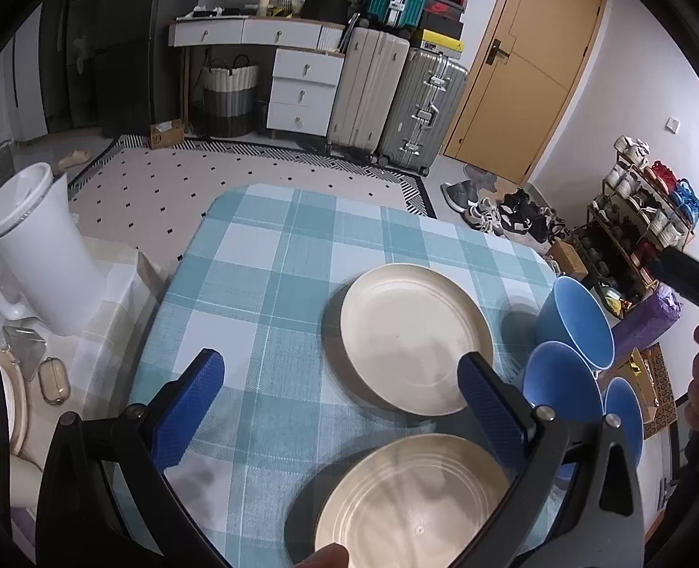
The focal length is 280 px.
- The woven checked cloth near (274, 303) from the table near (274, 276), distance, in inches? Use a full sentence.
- As the crow flies, the woven checked cloth near (274, 303) to the table near (274, 276) is 1.9 inches.
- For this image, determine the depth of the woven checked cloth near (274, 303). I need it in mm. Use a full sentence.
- The depth of the woven checked cloth near (274, 303) is 368 millimeters.
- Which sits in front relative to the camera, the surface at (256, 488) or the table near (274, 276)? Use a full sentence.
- Looking at the surface at (256, 488) and the table near (274, 276), what sits nearer the lens is the surface at (256, 488).
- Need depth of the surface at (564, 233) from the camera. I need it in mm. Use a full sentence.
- From the lens, the surface at (564, 233) is about 1856 millimeters away.
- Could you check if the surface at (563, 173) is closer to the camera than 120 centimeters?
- nope
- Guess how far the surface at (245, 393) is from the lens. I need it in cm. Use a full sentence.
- Measured from the camera, the surface at (245, 393) is 28.5 centimeters away.
